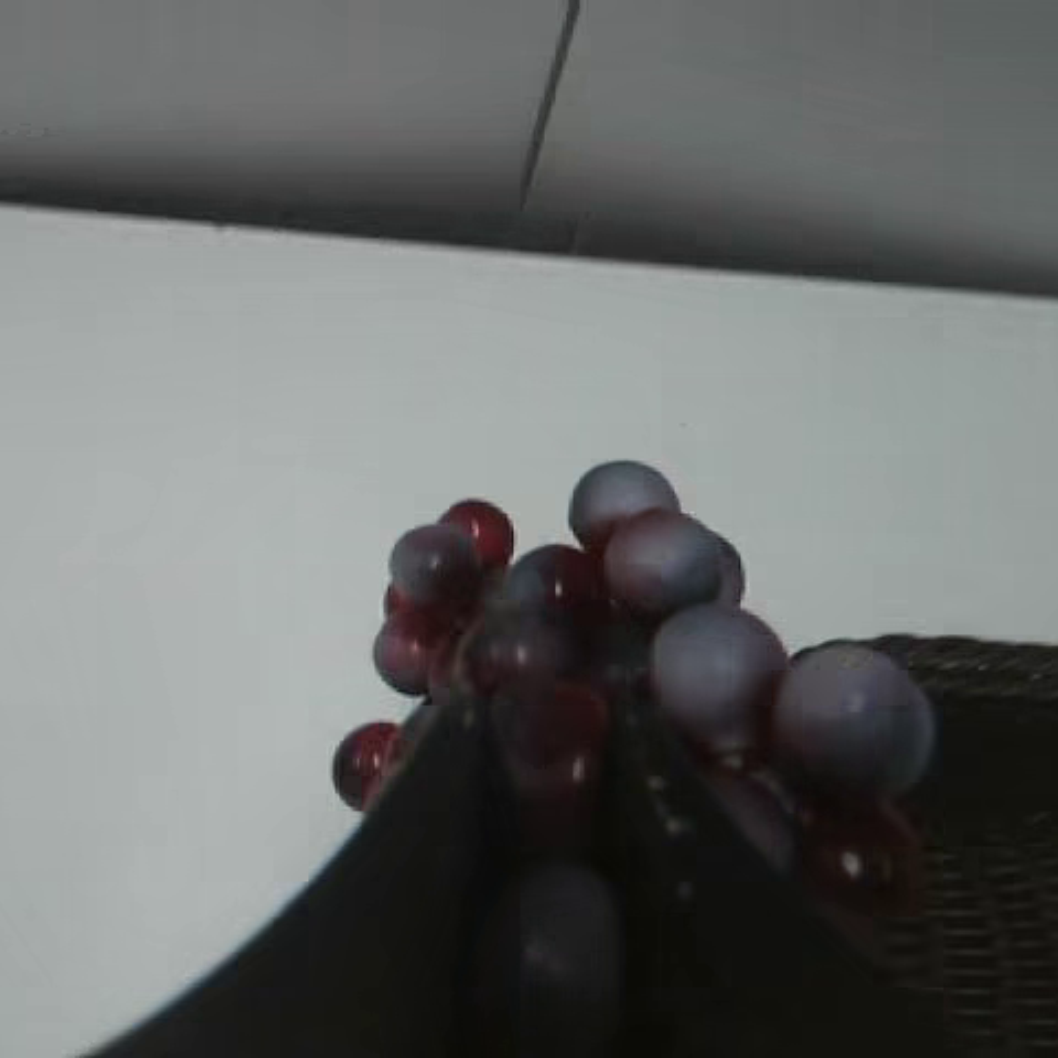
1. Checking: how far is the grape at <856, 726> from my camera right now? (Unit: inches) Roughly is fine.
5 inches
